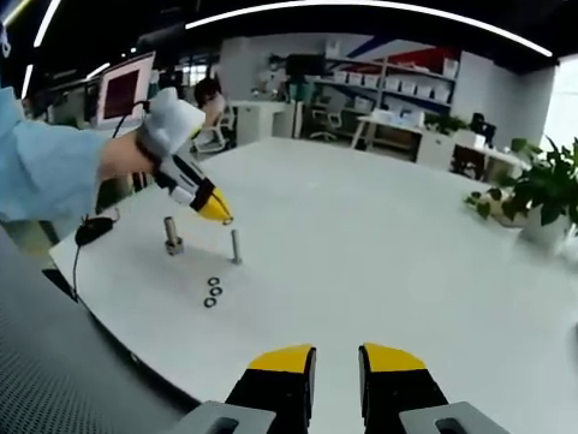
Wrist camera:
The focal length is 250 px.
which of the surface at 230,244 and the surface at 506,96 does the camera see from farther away surface at 506,96
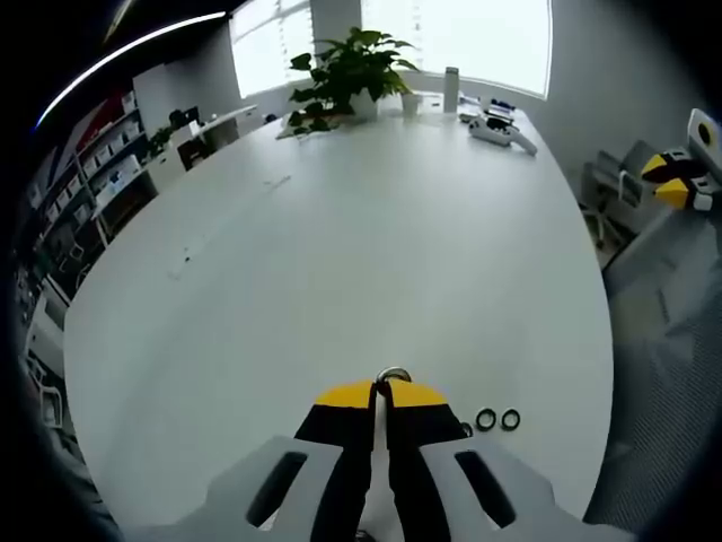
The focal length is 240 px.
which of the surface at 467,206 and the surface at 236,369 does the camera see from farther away surface at 467,206
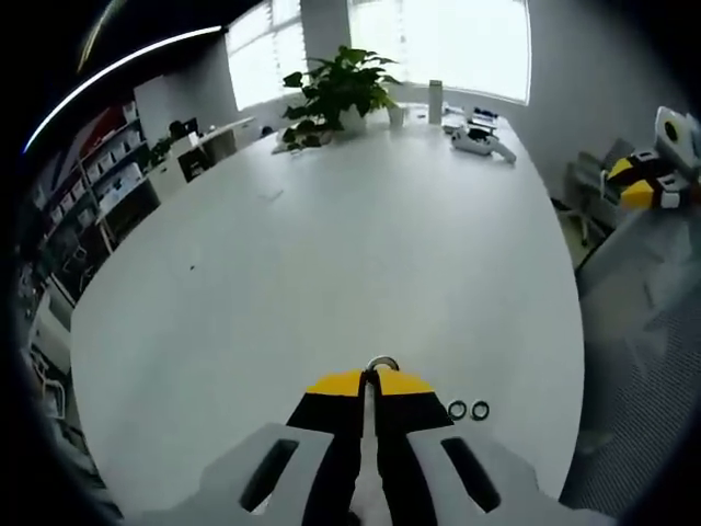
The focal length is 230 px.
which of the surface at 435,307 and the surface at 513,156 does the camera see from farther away surface at 513,156
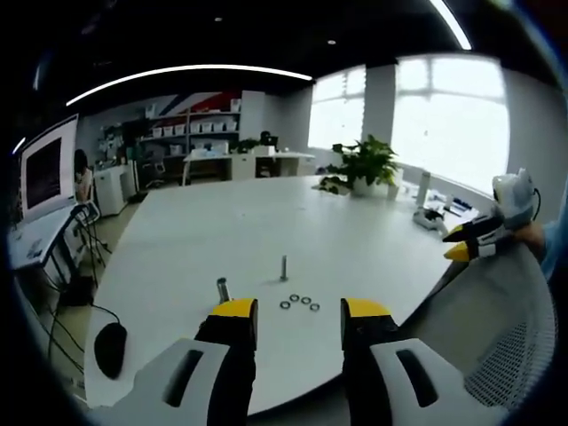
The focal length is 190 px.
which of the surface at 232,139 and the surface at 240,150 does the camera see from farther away surface at 232,139
